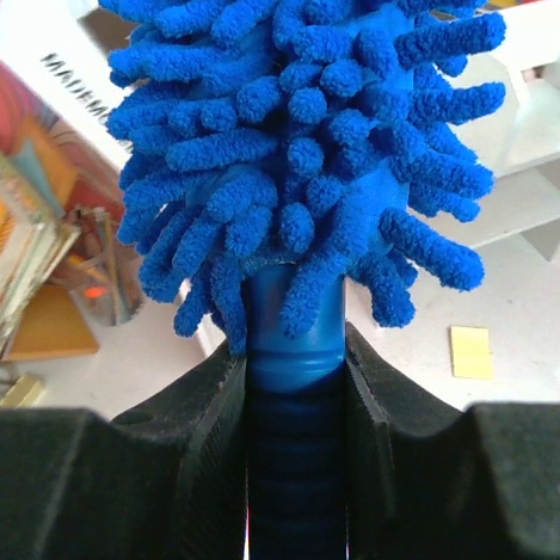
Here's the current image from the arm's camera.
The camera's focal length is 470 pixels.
1. How wide does the hand have to open to take the yellow note located at (469, 342)?
~5.3 centimetres
2. Could you estimate how far the ribbed blue handle is from the camera?
~10.8 centimetres
